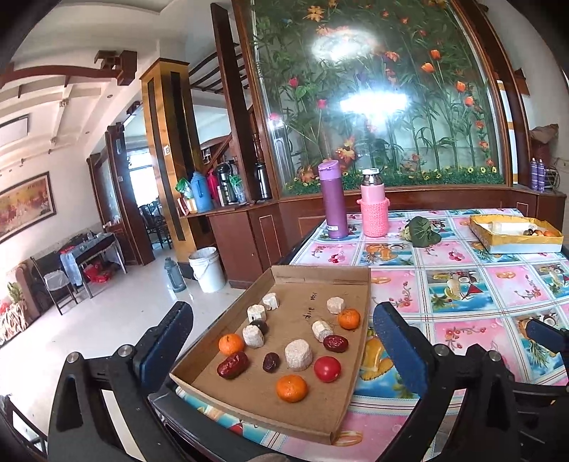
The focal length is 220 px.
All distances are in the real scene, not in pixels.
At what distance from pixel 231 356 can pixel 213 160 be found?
7.018ft

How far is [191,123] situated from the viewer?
2.018 m

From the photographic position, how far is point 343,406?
0.173 metres

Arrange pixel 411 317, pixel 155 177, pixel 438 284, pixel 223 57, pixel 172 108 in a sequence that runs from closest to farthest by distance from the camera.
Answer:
pixel 411 317 → pixel 438 284 → pixel 223 57 → pixel 172 108 → pixel 155 177

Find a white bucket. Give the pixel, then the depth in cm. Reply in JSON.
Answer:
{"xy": [208, 269], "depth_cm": 192.3}

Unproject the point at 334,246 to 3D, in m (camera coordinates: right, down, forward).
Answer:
(0.139, 0.021, 0.584)

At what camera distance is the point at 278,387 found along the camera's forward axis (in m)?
0.195

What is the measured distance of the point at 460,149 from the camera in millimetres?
1038

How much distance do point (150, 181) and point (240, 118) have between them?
349.7 cm

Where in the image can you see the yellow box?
(515,234)

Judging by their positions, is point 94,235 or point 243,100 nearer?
point 243,100

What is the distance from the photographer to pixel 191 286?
86.28 inches

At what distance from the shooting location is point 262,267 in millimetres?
1773

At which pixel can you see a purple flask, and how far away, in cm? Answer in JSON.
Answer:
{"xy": [332, 198], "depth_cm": 60.0}

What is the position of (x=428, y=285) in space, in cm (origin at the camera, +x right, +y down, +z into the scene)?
(26.4, 8.4, 32.8)

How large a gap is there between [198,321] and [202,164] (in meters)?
1.614

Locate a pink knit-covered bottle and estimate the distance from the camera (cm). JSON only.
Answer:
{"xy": [373, 206], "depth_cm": 54.7}

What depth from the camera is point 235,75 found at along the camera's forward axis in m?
1.485

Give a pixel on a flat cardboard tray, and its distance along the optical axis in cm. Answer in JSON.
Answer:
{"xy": [320, 275], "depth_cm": 41.7}

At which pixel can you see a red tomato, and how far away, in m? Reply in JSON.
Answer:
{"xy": [327, 369], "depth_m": 0.205}

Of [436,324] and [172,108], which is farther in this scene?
[172,108]

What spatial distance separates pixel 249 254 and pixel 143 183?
365.4 centimetres

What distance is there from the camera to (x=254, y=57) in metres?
1.317
